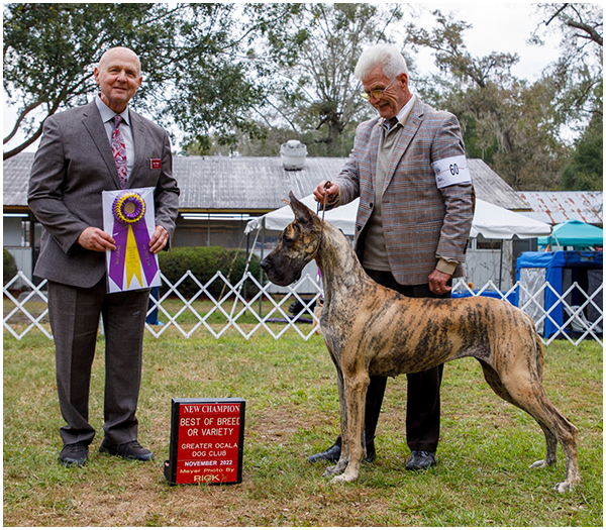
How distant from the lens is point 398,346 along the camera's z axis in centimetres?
286

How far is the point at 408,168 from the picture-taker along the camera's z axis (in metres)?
3.04

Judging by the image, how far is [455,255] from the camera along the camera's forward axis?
116 inches

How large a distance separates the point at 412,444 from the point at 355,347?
831 millimetres

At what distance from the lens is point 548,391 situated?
17.7ft

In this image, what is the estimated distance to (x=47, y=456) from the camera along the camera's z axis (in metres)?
3.27

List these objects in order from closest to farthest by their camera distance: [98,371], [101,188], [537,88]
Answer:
1. [101,188]
2. [98,371]
3. [537,88]

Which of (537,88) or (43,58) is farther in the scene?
(537,88)

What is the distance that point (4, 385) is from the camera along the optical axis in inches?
206

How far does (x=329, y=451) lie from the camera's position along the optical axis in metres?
3.32

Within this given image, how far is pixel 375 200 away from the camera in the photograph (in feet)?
10.5

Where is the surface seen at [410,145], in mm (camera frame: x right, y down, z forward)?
(585, -648, 3043)

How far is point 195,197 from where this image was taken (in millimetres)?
17172

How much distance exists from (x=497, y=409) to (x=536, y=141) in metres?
28.9

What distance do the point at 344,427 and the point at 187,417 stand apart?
83 cm

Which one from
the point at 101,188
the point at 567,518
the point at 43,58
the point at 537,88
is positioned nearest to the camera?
the point at 567,518

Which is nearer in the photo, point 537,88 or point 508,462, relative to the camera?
point 508,462

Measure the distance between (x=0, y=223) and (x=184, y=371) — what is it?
3384mm

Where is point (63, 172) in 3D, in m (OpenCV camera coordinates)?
(-1.33, -0.52, 3.11)

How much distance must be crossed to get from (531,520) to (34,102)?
10544 mm

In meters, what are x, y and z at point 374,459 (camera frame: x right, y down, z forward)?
(0.42, 1.16, 3.33)

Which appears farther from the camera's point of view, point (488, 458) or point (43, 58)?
point (43, 58)

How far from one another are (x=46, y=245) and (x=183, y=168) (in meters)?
16.2
